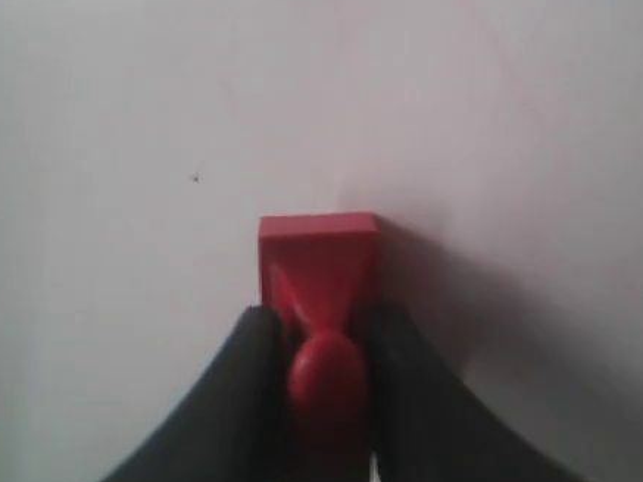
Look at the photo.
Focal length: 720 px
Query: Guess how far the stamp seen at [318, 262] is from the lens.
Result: Roughly 4.5 inches
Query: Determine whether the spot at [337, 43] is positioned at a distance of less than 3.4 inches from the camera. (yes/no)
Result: No
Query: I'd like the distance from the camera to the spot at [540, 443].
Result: Roughly 4.7 inches
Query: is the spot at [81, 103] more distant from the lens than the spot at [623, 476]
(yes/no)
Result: Yes
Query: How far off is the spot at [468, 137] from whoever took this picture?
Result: Roughly 4.7 inches
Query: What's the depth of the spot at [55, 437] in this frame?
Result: Roughly 8.8 inches
